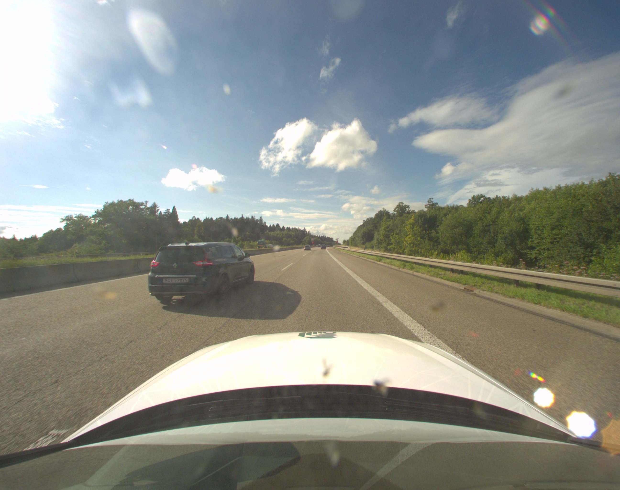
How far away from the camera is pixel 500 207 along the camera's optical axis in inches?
1902

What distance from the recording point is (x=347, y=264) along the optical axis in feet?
57.1

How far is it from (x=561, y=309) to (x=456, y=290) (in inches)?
103

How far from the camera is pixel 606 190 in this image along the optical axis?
93.6ft

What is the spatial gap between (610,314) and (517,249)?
4129 centimetres

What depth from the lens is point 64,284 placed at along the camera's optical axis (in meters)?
9.47

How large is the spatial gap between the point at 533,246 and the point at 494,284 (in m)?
39.1

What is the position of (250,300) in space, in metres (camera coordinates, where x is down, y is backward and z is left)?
(1.53, -6.27, 1.72)

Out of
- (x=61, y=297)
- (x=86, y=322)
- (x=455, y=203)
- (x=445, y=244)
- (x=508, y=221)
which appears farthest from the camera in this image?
(x=455, y=203)

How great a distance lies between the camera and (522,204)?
40414 mm

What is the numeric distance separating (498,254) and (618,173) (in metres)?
21.0

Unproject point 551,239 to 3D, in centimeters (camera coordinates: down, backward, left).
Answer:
(-52, -3080, -3151)

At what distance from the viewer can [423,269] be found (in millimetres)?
11616

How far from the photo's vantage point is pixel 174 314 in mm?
4455

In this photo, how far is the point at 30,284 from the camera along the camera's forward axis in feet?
28.1

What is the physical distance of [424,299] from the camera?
6.21 meters

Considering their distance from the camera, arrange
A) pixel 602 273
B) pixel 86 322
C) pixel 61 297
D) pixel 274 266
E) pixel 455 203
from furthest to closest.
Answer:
pixel 455 203, pixel 274 266, pixel 602 273, pixel 61 297, pixel 86 322

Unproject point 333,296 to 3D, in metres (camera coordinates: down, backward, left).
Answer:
(1.50, -6.65, -0.54)

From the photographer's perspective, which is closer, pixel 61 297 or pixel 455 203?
pixel 61 297

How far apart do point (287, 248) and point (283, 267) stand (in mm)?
57457

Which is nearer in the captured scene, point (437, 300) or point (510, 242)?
point (437, 300)

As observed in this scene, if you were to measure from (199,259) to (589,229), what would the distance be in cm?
3773

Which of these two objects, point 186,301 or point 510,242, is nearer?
point 186,301
